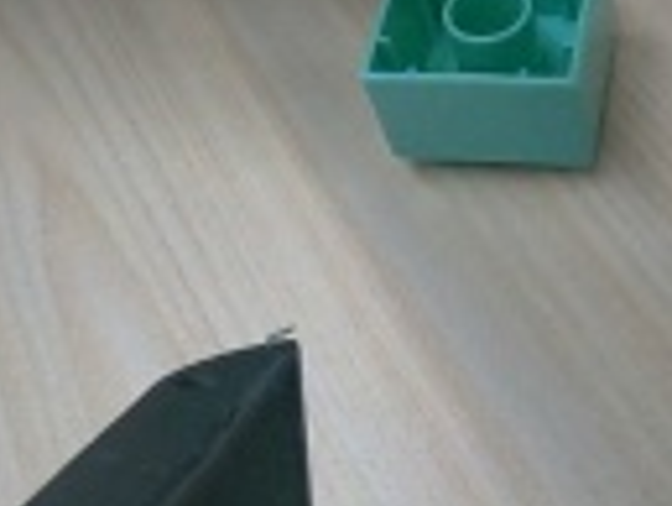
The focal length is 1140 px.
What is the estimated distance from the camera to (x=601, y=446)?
148 mm

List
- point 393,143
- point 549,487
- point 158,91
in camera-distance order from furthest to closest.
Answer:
1. point 158,91
2. point 393,143
3. point 549,487

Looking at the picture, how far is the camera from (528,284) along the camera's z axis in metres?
0.165

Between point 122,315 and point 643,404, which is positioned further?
point 122,315

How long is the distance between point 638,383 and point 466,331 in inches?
1.05

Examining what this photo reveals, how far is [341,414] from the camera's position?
0.535 ft

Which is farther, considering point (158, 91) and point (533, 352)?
point (158, 91)

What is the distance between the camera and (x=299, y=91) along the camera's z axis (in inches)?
7.89

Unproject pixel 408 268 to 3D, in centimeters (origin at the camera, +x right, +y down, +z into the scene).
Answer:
(1.1, 0.2, 17.3)

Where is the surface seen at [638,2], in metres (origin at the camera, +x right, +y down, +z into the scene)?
(0.051, -0.043, 0.190)

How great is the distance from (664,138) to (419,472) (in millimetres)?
65

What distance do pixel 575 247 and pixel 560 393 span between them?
24 millimetres

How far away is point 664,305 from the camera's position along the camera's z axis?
0.513ft

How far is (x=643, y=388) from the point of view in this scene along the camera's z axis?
0.150 m

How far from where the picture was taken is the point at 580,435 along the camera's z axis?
0.149m

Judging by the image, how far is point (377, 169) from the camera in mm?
186

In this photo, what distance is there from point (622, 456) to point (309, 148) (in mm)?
76
